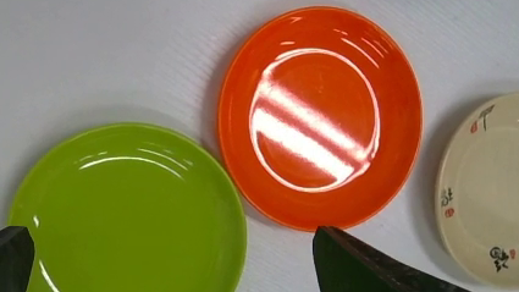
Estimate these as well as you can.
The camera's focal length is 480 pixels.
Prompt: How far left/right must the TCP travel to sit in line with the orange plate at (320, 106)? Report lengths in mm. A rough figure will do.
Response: 98 millimeters right

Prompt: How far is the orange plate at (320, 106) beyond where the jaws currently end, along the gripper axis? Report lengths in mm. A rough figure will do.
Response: 169 millimeters

